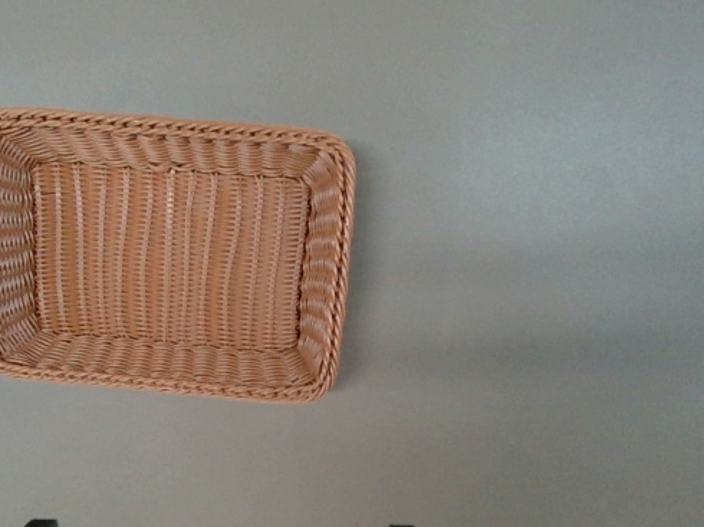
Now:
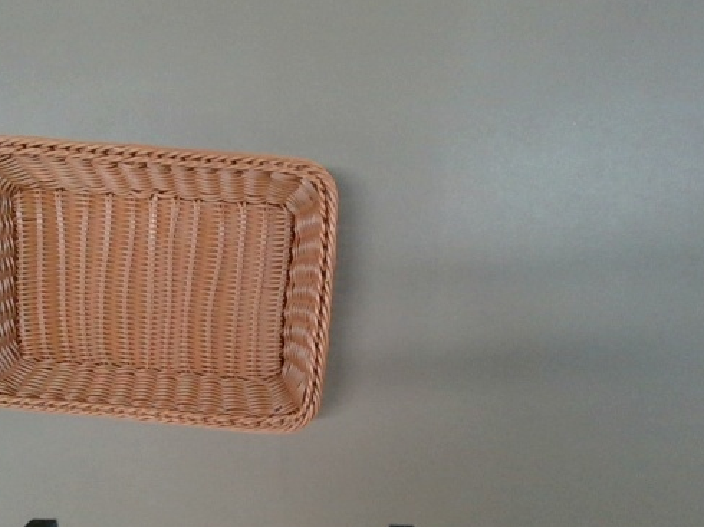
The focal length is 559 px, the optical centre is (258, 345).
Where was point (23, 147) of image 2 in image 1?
[43, 119]
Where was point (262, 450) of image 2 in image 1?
[278, 422]
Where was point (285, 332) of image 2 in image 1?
[301, 305]
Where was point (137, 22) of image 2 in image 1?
out of view
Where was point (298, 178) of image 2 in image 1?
[316, 150]
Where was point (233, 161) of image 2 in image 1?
[252, 133]
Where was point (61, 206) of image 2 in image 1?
[79, 179]
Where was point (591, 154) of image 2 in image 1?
[610, 125]
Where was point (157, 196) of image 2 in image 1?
[174, 169]
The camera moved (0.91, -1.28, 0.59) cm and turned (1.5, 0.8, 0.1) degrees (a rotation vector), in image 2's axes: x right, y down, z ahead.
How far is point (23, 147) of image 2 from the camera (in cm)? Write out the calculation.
Match in image 1: (43, 119)
Lens distortion: small
With the camera's turn undone = (43, 119) rotated by (-1.5, -0.8, -0.1) degrees = (36, 135)
Disparity in x = 36 - 23 = 13 px
Pixels from centre = 36 - 258 = -222 px
Depth = (focal length * move right - pixels from centre * move ahead) / disparity = (559 * 0.91 - (-222) * 0.59) / 13 = (508.69 - (-130.98)) / 13 = 639.67 / 13 = 49.2 cm
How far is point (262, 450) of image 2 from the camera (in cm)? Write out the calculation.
Match in image 1: (278, 422)
Lens distortion: small
With the camera's turn undone = (278, 422) rotated by (-1.5, -0.8, -0.1) degrees = (270, 437)
Disparity in y = 437 - 450 = -13 px
Pixels from centre = 437 - 345 = 92 px
Depth = (focal length * move down - pixels from centre * move ahead) / disparity = (559 * (-1.28) - 92 * 0.59) / (-13) = (-715.52 - 54.28) / (-13) = -769.8 / (-13) = 59.2 cm
